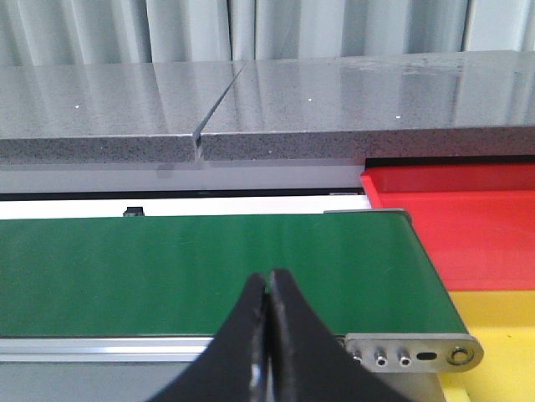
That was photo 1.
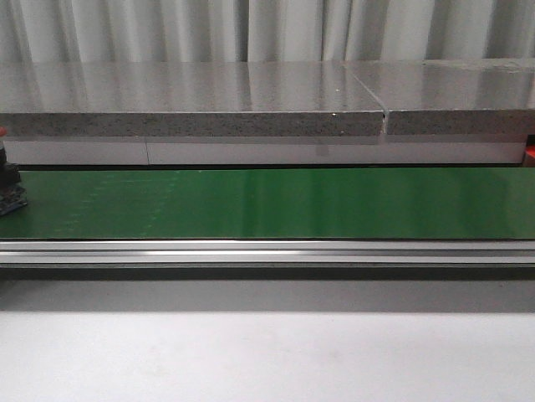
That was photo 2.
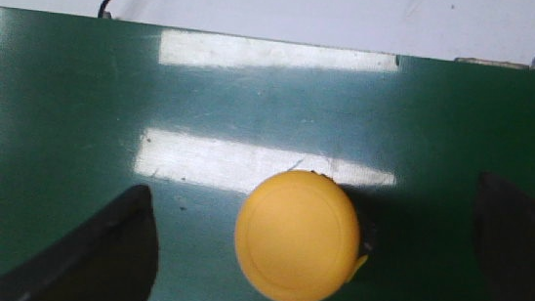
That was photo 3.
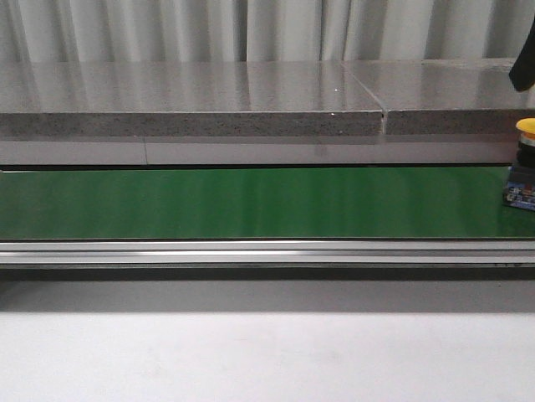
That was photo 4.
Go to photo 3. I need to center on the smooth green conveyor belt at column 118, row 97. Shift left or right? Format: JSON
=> {"result": "left"}
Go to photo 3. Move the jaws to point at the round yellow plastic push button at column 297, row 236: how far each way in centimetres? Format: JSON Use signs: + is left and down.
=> {"left_cm": 0.6, "down_cm": 1.8}
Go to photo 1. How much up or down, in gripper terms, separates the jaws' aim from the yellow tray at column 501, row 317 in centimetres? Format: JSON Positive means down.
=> {"down_cm": 14.2}
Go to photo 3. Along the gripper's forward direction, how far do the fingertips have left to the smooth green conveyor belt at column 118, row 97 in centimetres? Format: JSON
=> {"result_cm": 12.8}
